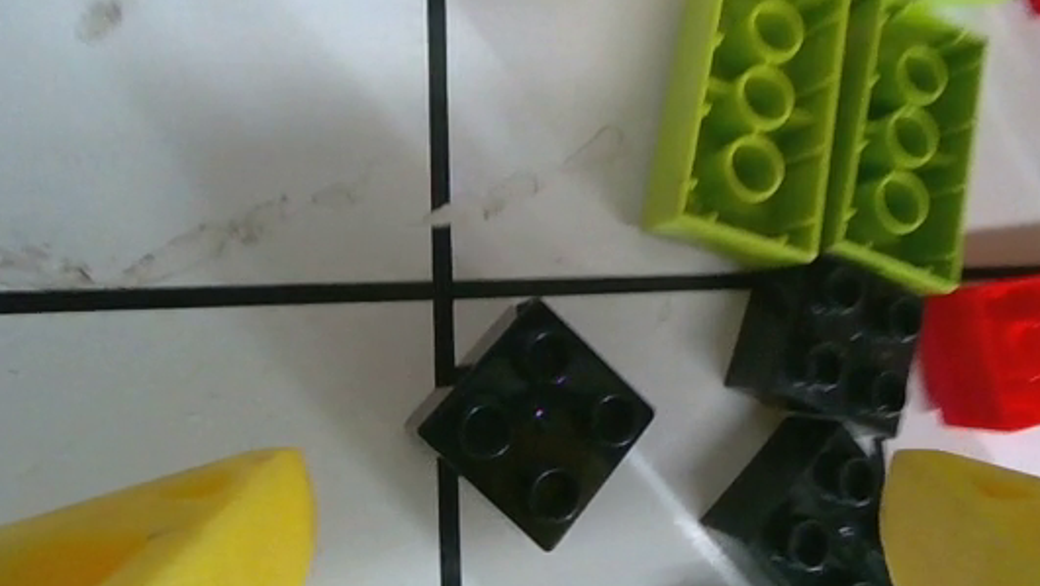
Would you mind estimating how wide the black lego @ (539, 420) is? (in cm) Round it. Reply in plain English.
=> Approximately 3 centimeters.
Depth reading at the black lego @ (539, 420)? (in cm) Round it. Reply in plain English.
=> Around 13 centimeters.
